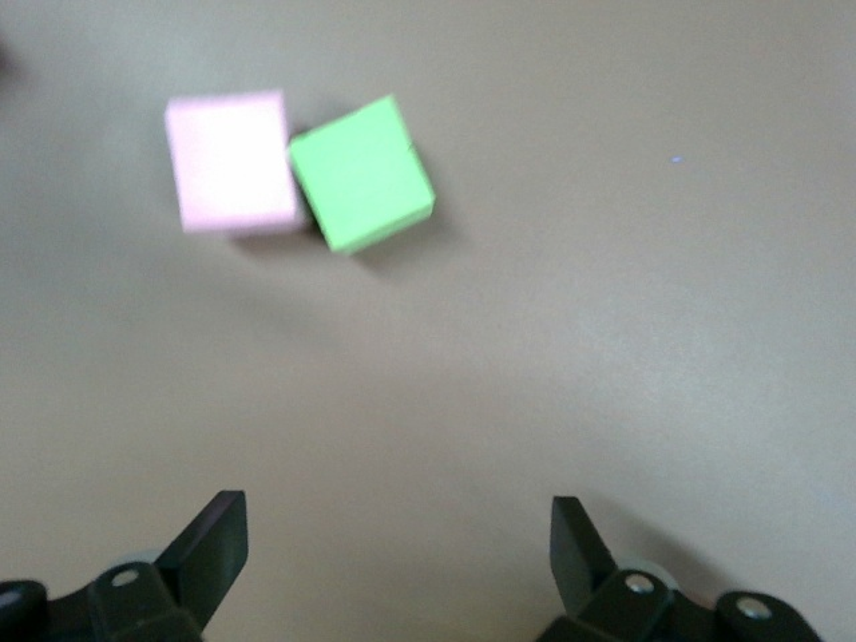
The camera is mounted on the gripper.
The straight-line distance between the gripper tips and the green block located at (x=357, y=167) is 18.6 cm.
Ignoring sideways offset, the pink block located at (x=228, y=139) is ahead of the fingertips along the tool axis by 12.0 cm.
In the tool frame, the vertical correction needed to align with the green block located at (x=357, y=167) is 13.6 cm up.
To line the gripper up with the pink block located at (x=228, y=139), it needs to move 9.7 cm left.
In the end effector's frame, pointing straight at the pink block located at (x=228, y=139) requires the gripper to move up.
